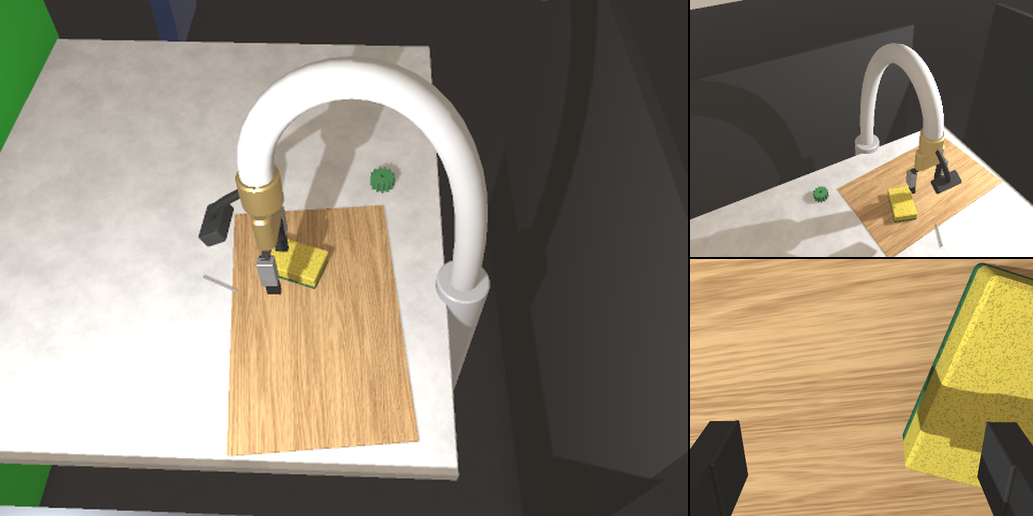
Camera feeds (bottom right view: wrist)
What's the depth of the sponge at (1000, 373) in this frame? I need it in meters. 0.163 m.
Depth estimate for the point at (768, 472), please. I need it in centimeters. Roughly 23.4 cm from the viewpoint.
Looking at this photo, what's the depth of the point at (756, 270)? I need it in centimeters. Close to 17.4 cm.
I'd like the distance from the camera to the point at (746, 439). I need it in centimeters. 22.2 cm.
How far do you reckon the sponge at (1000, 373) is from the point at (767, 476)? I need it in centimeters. I get 15.3 cm.
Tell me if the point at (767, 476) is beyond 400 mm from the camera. No.
